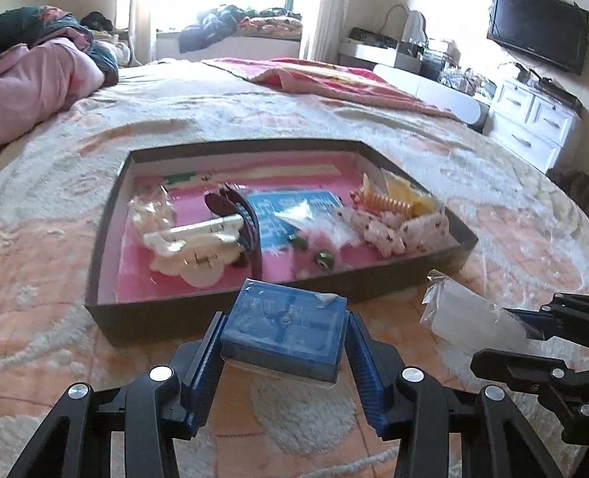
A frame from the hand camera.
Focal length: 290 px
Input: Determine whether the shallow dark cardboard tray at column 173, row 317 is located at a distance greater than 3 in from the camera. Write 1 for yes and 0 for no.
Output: 1
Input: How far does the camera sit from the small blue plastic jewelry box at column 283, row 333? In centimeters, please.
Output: I'd estimate 9.5 cm.
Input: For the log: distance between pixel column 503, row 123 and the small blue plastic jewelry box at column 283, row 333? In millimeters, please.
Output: I get 1872 mm.
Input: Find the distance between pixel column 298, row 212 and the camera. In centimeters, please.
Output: The camera is 26.2 cm from pixel column 298, row 212.
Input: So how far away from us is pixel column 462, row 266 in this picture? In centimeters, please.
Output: Close to 23.9 cm.
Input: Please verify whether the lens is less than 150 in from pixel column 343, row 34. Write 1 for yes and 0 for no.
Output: 1
